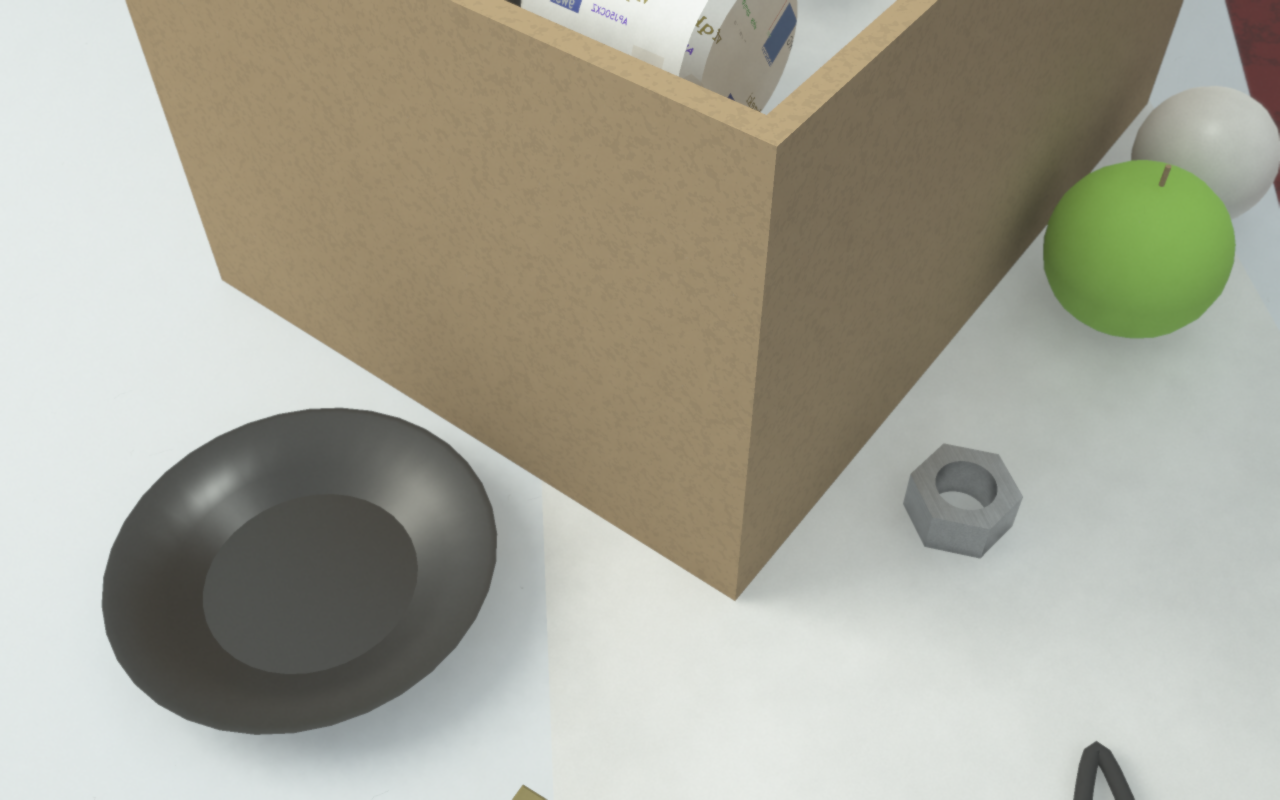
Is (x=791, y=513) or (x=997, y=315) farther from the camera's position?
(x=997, y=315)

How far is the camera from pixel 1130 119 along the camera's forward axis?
691 millimetres

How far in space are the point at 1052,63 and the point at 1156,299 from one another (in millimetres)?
111

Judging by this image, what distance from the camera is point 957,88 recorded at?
17.04 inches

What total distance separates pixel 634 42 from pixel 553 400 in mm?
135

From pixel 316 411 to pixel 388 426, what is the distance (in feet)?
0.104

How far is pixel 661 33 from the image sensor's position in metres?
0.454

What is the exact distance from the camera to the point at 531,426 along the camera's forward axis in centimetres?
51.7

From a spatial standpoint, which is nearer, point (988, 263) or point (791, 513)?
point (791, 513)

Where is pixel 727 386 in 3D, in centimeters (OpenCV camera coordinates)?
(2.8, -0.4, 41.6)

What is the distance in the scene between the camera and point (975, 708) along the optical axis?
471 millimetres

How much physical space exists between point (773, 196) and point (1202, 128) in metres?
0.341

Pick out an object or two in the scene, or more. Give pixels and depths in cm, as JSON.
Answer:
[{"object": "ball", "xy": [1215, 142], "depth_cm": 59.4}, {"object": "plate", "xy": [299, 571], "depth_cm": 50.8}]

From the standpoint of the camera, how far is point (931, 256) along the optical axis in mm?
501

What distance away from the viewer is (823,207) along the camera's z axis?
0.383 meters

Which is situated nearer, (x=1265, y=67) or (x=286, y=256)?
(x=286, y=256)

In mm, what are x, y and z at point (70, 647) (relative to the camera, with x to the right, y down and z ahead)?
(-217, 94, 491)

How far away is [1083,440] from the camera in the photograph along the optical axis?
0.553 meters
